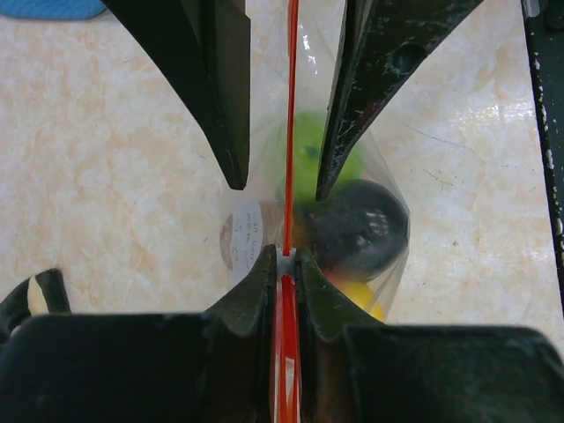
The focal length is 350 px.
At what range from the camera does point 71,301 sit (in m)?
0.45

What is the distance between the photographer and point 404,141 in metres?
0.36

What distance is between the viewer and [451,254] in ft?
1.12

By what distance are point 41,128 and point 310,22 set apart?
1.317 feet

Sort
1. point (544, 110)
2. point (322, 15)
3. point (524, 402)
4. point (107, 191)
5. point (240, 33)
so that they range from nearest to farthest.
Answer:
point (524, 402), point (240, 33), point (544, 110), point (322, 15), point (107, 191)

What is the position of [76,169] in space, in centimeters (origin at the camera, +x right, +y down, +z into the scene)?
(-28.8, -5.8, 46.7)

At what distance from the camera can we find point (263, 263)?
12.4 cm

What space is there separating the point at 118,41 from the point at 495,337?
553mm

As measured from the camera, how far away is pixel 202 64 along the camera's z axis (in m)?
0.09

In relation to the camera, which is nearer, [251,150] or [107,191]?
[251,150]

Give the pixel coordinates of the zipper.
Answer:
(290, 132)

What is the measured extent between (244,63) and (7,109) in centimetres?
55.8

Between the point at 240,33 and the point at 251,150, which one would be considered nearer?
the point at 240,33

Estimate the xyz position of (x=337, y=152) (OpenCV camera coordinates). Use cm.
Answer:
(1.7, -2.0, 11.6)

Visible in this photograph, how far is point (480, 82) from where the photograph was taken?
344mm

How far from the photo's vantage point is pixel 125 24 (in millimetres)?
79

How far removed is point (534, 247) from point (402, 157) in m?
0.15

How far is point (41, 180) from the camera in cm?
48.1
